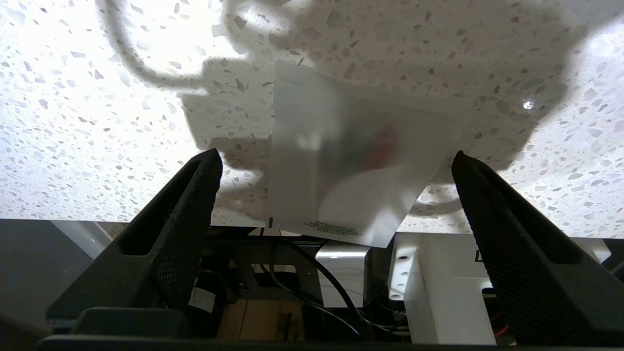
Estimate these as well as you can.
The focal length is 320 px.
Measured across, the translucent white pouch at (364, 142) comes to 6.8 centimetres.
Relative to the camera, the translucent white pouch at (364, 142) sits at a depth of 11.8 centimetres.
